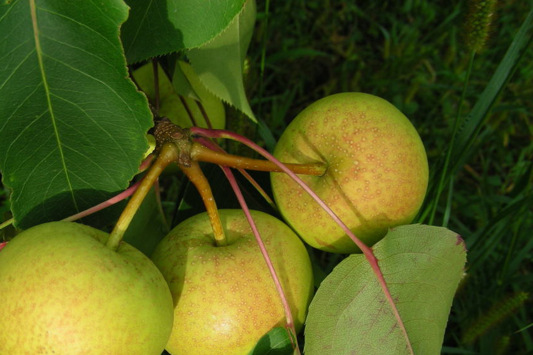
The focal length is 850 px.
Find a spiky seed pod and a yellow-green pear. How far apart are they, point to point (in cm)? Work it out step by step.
Spiky seed pod: at (495, 316), depth ≈ 41.8 cm
Yellow-green pear: at (76, 310), depth ≈ 28.3 cm
Difference in the image plane ≈ 18.6 cm
Depth difference = 41.8 - 28.3 = 13.5 cm
Total distance = √(difference in the image plane² + depth difference²) = √(18.6² + 13.5²) = 23.0 cm
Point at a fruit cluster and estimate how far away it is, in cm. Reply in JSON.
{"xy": [189, 275], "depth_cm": 32.4}
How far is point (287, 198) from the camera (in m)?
0.348
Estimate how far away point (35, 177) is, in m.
0.319
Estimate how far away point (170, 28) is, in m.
0.322
